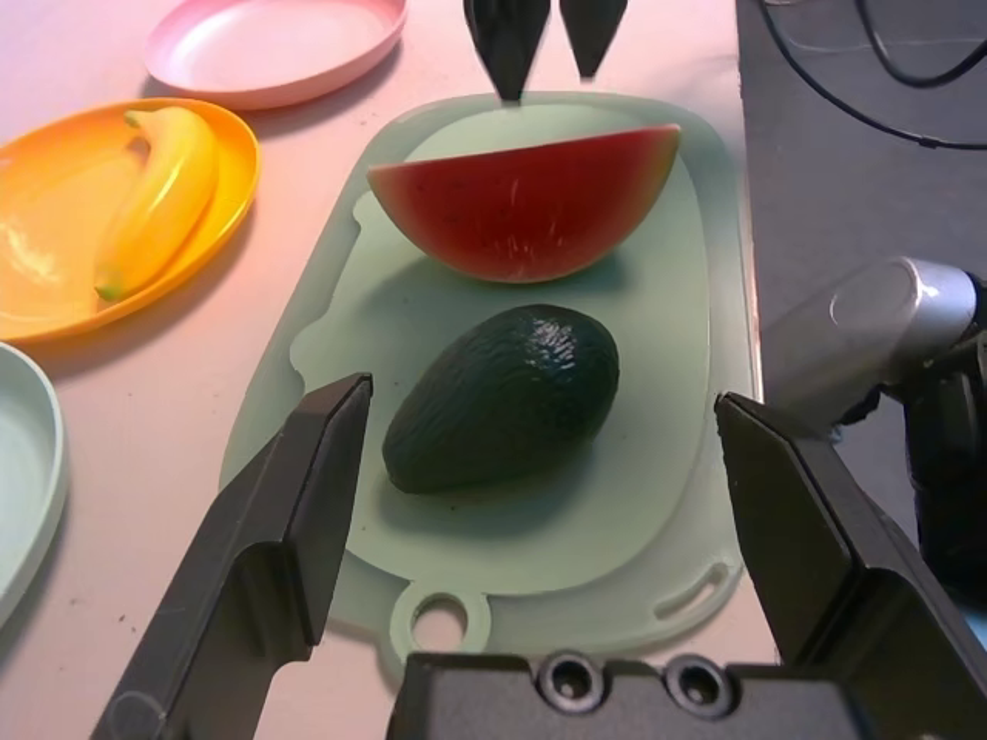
(1) the avocado how wide
In cm, please.
Solution: 5.2
(2) what length is the avocado
In cm, please.
Solution: 8.3
